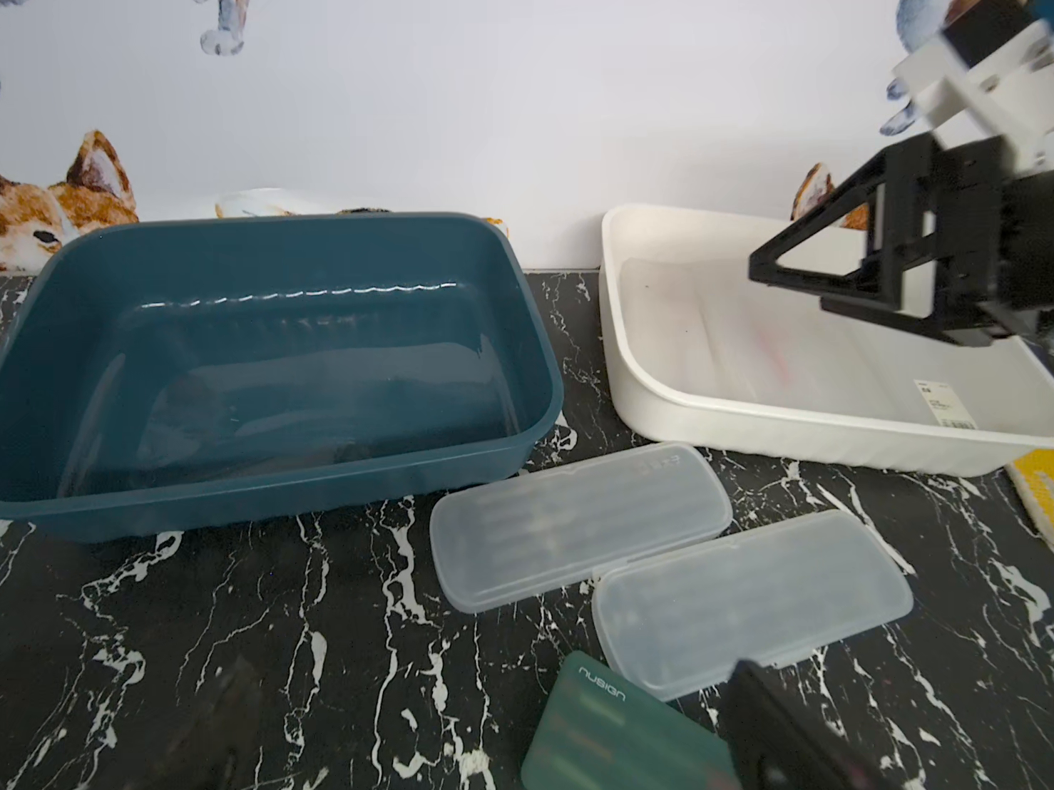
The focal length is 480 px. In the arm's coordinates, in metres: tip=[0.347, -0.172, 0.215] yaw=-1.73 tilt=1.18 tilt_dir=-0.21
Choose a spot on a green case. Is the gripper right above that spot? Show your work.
Green case: at (626, 768)
Going straight down, the gripper lands at: (448, 788)
Error right in the image ~ 0.089 m
Error up in the image ~ 0.007 m
Image right, in the arm's axes = (cos(yaw), sin(yaw)) = (cos(-1.73), sin(-1.73)) = (-0.159, -0.987)
Image up, in the arm's axes = (-sin(yaw), cos(yaw)) = (0.987, -0.159)
Move = error right * image right + error up * image up = 0.089 * (-0.159, -0.987) + 0.007 * (0.987, -0.159) = (-0.007, -0.089) m
Goal = tip + move = (0.347, -0.172) + (-0.007, -0.089) = (0.340, -0.261) m
Distance to move = sqrt((-0.007)**2 + (-0.089)**2) = 0.089 m
Lined up (within 0.02 m)? 0.089 >= 0.02, so no
